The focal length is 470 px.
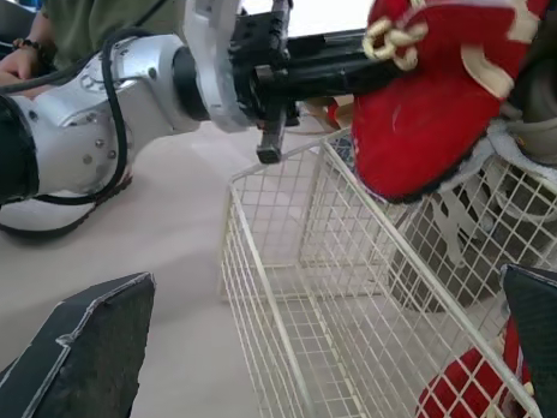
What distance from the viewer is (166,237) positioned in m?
0.44

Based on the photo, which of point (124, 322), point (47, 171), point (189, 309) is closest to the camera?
point (124, 322)

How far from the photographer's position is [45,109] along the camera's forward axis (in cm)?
26.7

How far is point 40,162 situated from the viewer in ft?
0.86

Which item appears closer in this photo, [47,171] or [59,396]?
[59,396]

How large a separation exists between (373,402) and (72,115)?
0.881 ft

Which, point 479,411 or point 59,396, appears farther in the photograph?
point 479,411

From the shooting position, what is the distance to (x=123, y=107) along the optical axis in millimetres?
280

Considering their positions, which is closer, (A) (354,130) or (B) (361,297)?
(A) (354,130)

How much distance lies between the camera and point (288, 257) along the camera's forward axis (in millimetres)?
443

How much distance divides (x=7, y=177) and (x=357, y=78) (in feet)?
0.63

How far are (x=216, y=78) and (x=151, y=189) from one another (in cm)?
27.7

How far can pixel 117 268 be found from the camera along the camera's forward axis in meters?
0.40

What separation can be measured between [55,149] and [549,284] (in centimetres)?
25.7

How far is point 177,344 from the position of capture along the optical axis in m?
0.34

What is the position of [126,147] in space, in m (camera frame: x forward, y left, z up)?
(0.288, 0.092, 0.037)

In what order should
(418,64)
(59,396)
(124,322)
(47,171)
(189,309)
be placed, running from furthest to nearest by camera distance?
1. (189,309)
2. (47,171)
3. (418,64)
4. (124,322)
5. (59,396)

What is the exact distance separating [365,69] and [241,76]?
0.239 feet

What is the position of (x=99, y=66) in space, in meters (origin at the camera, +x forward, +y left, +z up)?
(0.284, 0.107, 0.085)

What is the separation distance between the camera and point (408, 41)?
0.606ft

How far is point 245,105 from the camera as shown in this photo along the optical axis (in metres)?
0.27

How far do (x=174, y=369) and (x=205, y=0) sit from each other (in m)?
0.23

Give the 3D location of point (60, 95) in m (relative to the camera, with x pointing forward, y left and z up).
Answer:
(0.274, 0.125, 0.065)
